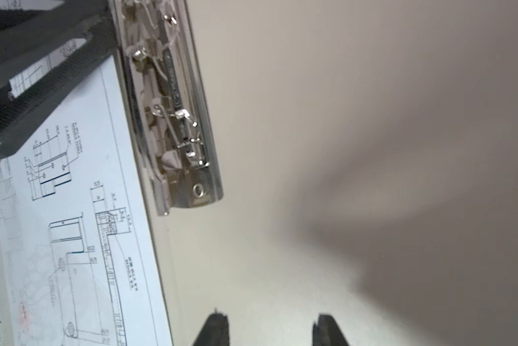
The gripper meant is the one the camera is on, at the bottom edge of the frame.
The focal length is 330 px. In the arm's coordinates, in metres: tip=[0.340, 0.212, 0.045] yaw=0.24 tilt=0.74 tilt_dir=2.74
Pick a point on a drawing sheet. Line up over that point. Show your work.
Drawing sheet: at (86, 267)
Where the gripper would land: (314, 292)
Error right in the picture: about -0.156 m
Error up in the picture: about -0.026 m (measured in the arm's xy plane; from this camera angle, the point appears above the landing spot)
Picture right, in the arm's axes = (cos(yaw), sin(yaw)) = (cos(0.24), sin(0.24)) = (0.971, 0.238)
Picture up, in the arm's axes = (-sin(yaw), cos(yaw)) = (-0.238, 0.971)
Move = error right * picture right + error up * picture up = -0.156 * (0.971, 0.238) + (-0.026) * (-0.238, 0.971) = (-0.145, -0.062) m
Goal = tip + move = (0.340, 0.212) + (-0.145, -0.062) = (0.195, 0.150) m
Distance to move = sqrt((-0.145)^2 + (-0.062)^2) = 0.158 m
Lined up before moving (within 0.02 m)? 0.158 >= 0.02, so no
